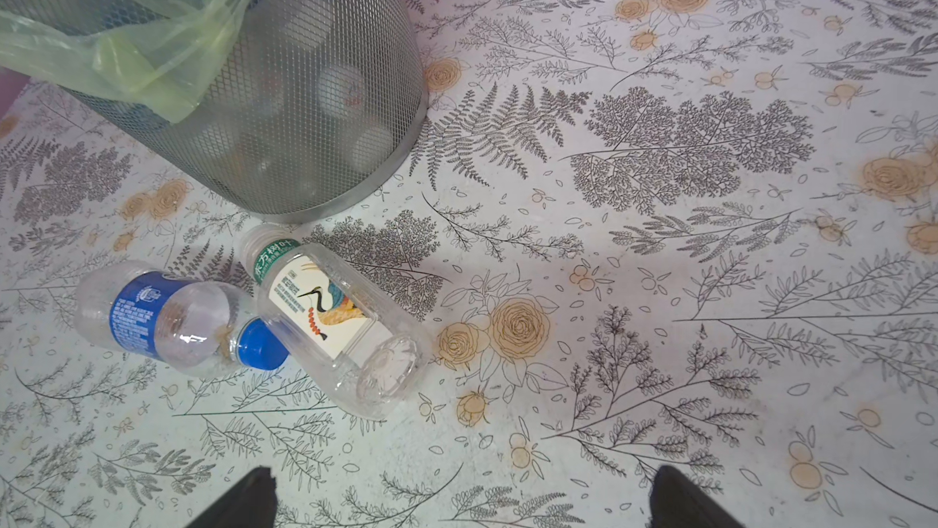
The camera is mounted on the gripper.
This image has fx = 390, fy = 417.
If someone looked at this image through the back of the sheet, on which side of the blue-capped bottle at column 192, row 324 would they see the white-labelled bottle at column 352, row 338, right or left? Left
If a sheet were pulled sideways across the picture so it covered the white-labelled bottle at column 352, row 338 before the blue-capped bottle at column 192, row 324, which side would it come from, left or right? Right
